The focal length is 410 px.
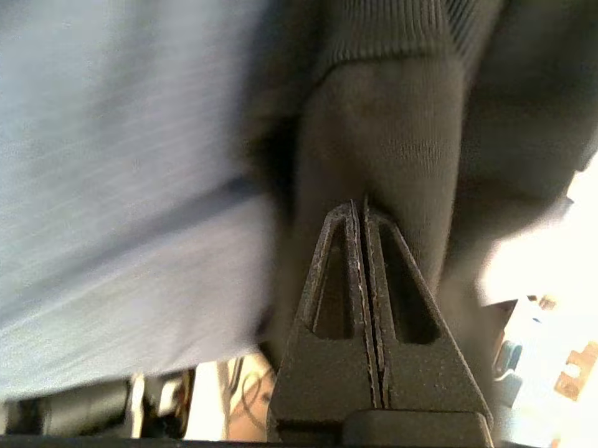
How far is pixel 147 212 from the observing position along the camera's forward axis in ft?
0.687

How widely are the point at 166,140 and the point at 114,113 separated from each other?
25 mm

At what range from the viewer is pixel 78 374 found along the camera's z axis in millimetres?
230

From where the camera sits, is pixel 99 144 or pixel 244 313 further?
pixel 244 313

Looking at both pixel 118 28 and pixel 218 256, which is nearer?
pixel 118 28

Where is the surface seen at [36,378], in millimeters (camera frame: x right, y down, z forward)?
(-135, 80, 215)

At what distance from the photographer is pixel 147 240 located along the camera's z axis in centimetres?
21.5

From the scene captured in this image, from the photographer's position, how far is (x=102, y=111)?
0.587 ft

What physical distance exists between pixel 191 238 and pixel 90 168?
6.6 cm

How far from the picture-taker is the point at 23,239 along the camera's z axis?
17.5cm

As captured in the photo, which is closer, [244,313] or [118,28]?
[118,28]

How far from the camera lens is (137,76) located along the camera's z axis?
17.7cm

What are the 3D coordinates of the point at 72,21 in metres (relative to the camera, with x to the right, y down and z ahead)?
(-0.085, -0.076, 0.159)

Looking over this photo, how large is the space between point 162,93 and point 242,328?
17.8cm

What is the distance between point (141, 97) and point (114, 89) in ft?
0.035

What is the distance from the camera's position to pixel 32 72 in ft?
0.516

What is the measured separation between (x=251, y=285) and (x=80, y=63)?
0.162 m

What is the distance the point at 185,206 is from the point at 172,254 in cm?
2.9

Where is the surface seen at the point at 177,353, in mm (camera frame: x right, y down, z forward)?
(-80, 86, 273)

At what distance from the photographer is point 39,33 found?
6.04 inches

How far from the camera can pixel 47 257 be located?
0.185 metres
